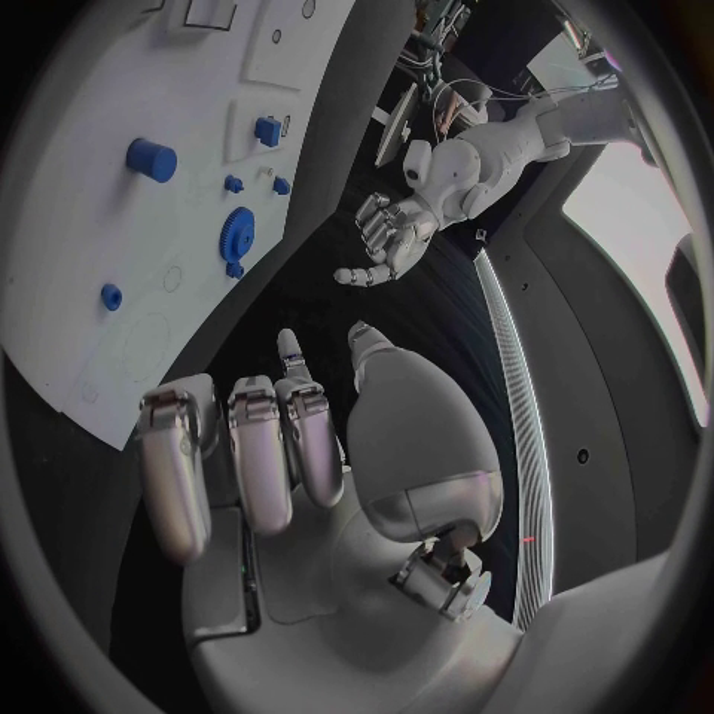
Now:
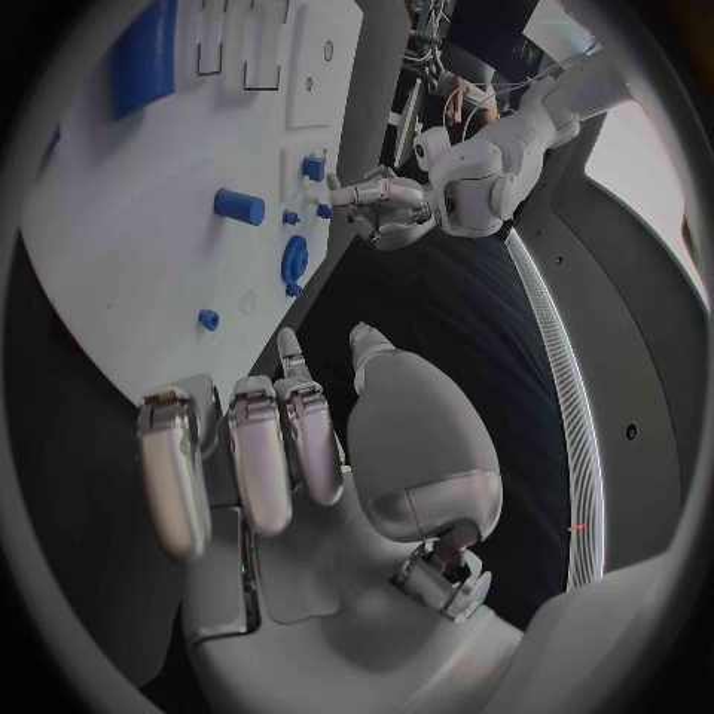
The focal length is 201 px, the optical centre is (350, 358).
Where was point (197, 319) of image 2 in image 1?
[99, 294]
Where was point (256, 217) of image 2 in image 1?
[162, 171]
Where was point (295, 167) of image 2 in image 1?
[245, 126]
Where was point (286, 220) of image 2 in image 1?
[228, 187]
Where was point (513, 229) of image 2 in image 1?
[483, 250]
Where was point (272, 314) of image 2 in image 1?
[207, 296]
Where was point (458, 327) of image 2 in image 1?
[418, 336]
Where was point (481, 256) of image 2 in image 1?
[448, 270]
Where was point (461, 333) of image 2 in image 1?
[421, 342]
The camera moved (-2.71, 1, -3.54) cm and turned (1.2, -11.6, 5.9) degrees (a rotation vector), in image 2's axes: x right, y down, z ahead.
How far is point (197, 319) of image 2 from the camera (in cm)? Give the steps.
In image 1: (99, 294)
Lens distortion: too large to triangulate
Depth ≈ 13.3 cm
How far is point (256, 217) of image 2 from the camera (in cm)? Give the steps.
In image 1: (162, 171)
Lens distortion: too large to triangulate
Depth ≈ 11.3 cm
